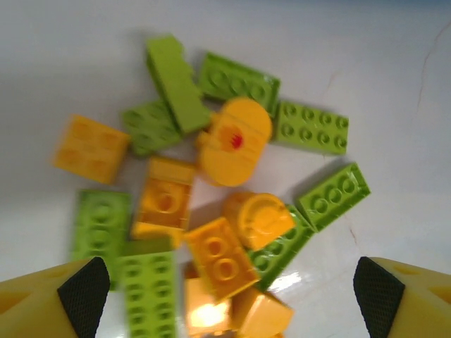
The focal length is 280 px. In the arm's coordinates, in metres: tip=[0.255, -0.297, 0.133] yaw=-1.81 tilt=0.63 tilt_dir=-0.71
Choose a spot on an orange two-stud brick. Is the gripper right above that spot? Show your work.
Orange two-stud brick: pixel (222, 257)
Where the gripper would land: (184, 236)
Error right in the picture ~ 0.024 m
Error up in the picture ~ -0.015 m
Picture right, in the arm's axes = (cos(yaw), sin(yaw)) = (cos(-1.81), sin(-1.81)) = (-0.237, -0.972)
Picture up, in the arm's axes = (-sin(yaw), cos(yaw)) = (0.972, -0.237)
Move = error right * picture right + error up * picture up = 0.024 * (-0.237, -0.972) + (-0.015) * (0.972, -0.237) = (-0.020, -0.020) m
New position = tip + move = (0.255, -0.297) + (-0.020, -0.020) = (0.235, -0.317) m
Length of the move = sqrt((-0.020)**2 + (-0.020)**2) = 0.028 m
Lined up (within 0.02 m)? 0.028 >= 0.02, so no
